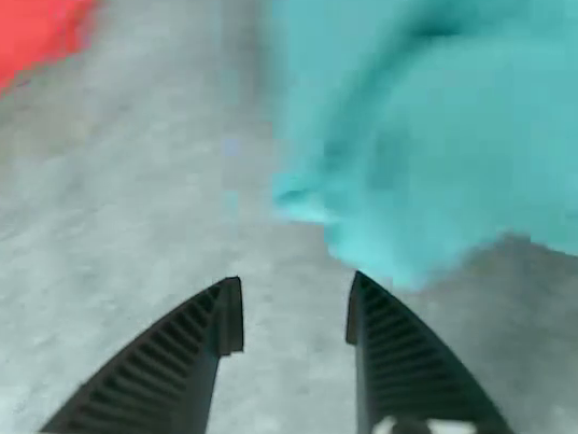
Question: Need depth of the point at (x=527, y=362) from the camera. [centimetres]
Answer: Roughly 21.9 cm.

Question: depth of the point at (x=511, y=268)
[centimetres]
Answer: Around 20.7 cm.

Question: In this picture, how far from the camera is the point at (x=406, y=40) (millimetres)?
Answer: 175 mm, roughly.

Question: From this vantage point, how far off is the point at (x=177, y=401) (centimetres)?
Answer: It's 8.7 cm away.

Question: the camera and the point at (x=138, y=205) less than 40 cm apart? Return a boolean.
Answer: true

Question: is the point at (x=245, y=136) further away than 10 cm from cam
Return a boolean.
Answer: true

